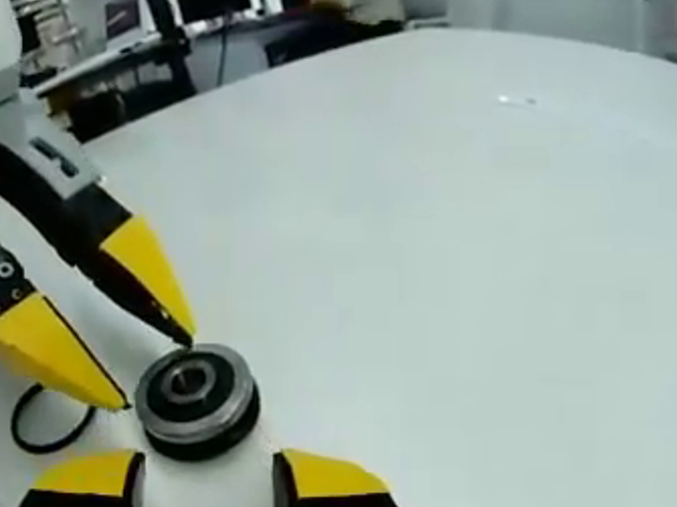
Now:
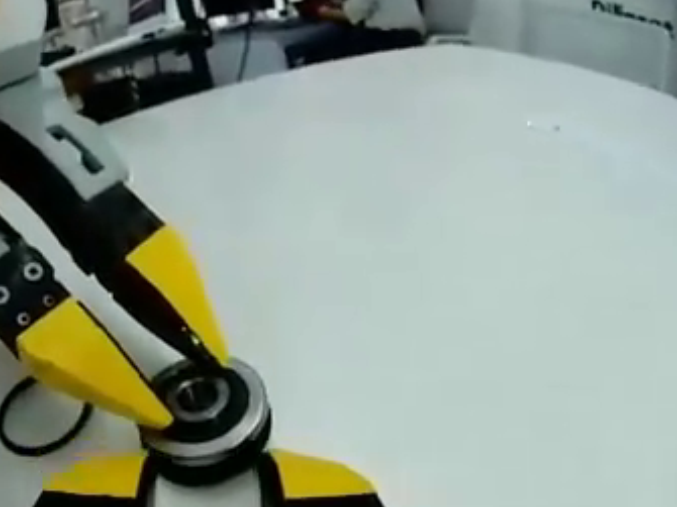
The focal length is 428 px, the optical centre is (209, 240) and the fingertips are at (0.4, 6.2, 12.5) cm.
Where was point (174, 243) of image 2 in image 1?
[143, 230]
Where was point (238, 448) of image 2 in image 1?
[225, 425]
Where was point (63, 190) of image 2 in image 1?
[46, 194]
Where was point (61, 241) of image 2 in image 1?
[47, 239]
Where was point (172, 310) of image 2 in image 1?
[142, 287]
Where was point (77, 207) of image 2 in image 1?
[58, 207]
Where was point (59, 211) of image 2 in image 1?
[44, 213]
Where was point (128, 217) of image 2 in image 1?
[101, 212]
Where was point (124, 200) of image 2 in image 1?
[97, 198]
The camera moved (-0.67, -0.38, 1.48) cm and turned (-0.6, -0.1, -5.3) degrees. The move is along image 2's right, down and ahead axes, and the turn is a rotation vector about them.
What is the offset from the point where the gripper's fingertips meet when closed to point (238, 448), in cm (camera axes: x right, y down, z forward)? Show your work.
Same point in image 1: (225, 425)
Lens distortion: too large to triangulate
Depth ~ 11.4 cm
Right of the camera ~ 0.8 cm
Down from the camera ~ 6.0 cm
From the fingertips = (right, down, depth) - fingertips = (0.8, 6.0, 11.4) - (0.4, 6.2, 12.5) = (0.4, -0.2, -1.1) cm
If I closed now, would that point be between the fingertips? yes
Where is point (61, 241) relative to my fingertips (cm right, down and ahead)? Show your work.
Same point in image 1: (47, 239)
Lens distortion: too large to triangulate
Depth ~ 14.7 cm
Right of the camera ~ -5.3 cm
Down from the camera ~ 0.0 cm
From the fingertips = (right, down, depth) - fingertips = (-5.3, 0.0, 14.7) - (0.4, 6.2, 12.5) = (-5.7, -6.2, 2.2) cm
If I closed now, would that point be between the fingertips? no
